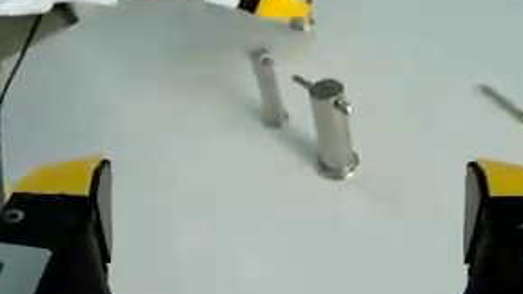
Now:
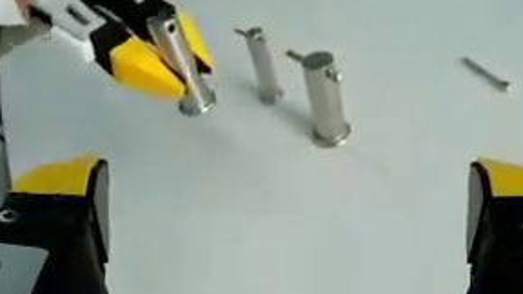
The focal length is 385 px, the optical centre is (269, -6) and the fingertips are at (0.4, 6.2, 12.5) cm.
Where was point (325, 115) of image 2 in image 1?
[333, 146]
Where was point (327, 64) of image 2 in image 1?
[336, 94]
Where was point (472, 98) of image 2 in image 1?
[488, 128]
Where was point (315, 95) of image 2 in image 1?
[322, 125]
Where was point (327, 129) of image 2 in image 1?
[334, 161]
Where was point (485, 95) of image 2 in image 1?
[503, 125]
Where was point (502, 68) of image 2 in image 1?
[520, 94]
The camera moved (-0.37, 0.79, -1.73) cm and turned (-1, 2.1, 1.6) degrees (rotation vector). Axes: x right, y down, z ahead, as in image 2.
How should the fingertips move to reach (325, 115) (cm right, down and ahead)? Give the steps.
Match in image 1: (333, 146)
Lens distortion: too large to triangulate
Depth by eye ≈ 23.0 cm
Right of the camera ≈ 3.5 cm
Down from the camera ≈ 7.5 cm
Offset = (right, down, depth) − fingertips = (3.5, 7.5, 23.0) − (0.4, 6.2, 12.5) = (3.1, 1.3, 10.5) cm
Between the fingers? no
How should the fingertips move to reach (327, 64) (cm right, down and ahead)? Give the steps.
Match in image 1: (336, 94)
Lens distortion: small
Corrected for the turn = (336, 94) rotated by (1, -2.1, -1.6) degrees = (324, 85)
Parallax in y = 85 − 64 = 21 px
Pixels from centre = 85 − (-6) = 91 px
Depth = (focal length × move down − pixels from centre × move ahead) / parallax = (385 × 0.79 − 91 × (-1.73)) / 21 = (304.15 − (-157.43)) / 21 = 461.58 / 21 = 22.0 cm
Right of the camera = (x − centre x) × depth / focal length = (327 − 269) × 22.0 / 385 = 3.3 cm
Down from the camera = (y − centre y) × depth / focal length = (64 − (-6)) × 22.0 / 385 = 4.0 cm
Offset = (right, down, depth) − fingertips = (3.3, 4.0, 22.0) − (0.4, 6.2, 12.5) = (2.9, -2.2, 9.5) cm
Between the fingers? no
